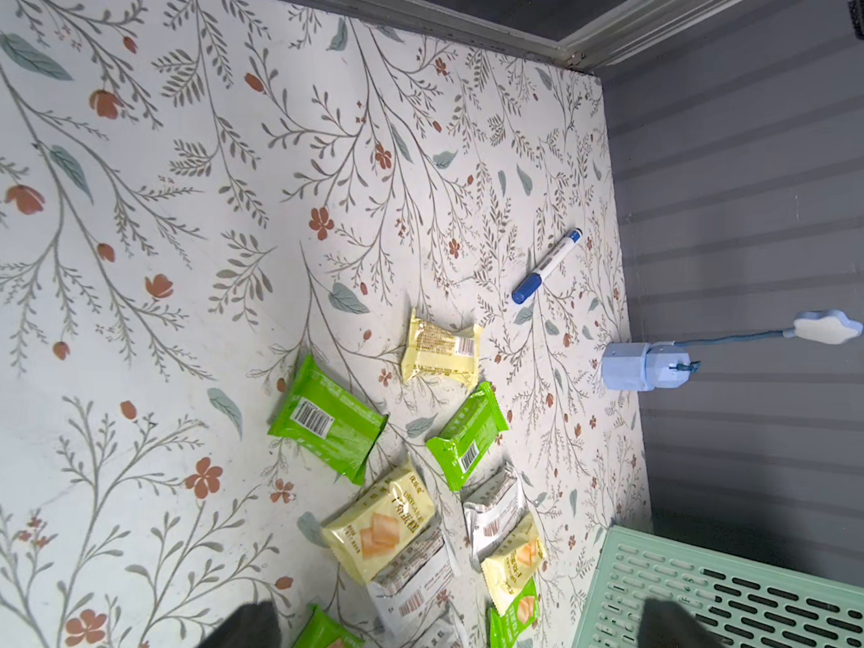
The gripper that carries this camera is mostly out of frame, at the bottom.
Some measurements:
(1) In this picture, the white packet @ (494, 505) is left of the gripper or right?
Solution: right
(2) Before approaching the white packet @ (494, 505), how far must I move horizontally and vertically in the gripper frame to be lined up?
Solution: right: 3.8cm / down: 18.4cm
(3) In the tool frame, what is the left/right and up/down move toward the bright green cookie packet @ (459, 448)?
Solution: right: 0.7cm / down: 12.9cm
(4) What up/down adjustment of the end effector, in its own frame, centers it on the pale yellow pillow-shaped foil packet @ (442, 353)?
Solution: down: 5.4cm
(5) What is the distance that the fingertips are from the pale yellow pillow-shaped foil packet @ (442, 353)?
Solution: roughly 26.0cm
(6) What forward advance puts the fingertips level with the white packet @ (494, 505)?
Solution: roughly 23.7cm
